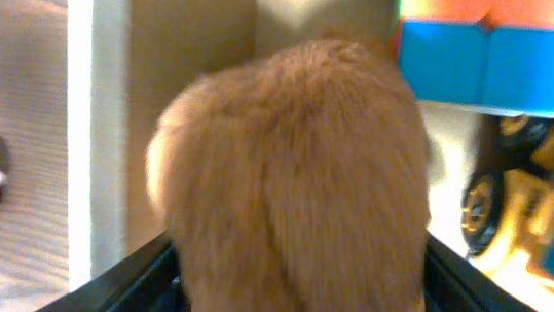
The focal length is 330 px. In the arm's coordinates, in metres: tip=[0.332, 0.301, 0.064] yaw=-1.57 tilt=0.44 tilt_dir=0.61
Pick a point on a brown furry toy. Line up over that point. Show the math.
Brown furry toy: pixel (290, 168)
Spot straight below the gripper: (295, 247)
Offset right in the picture ≈ 0.004 m
Offset up in the picture ≈ 0.027 m
Picture right, in the arm's axes = (cos(yaw), sin(yaw)) = (cos(-1.57), sin(-1.57)) = (0.001, -1.000)
Picture up, in the arm's axes = (-sin(yaw), cos(yaw)) = (1.000, 0.001)
Move = offset right × picture right + offset up × picture up = 0.004 × (0.001, -1.000) + 0.027 × (1.000, 0.001) = (0.027, -0.004) m
Target = tip + move = (0.332, 0.301) + (0.027, -0.004) = (0.359, 0.297) m
Length of the move = √(0.027² + (-0.004)²) = 0.027 m
Lined up before moving (within 0.02 m)? 0.027 ≥ 0.02, so no
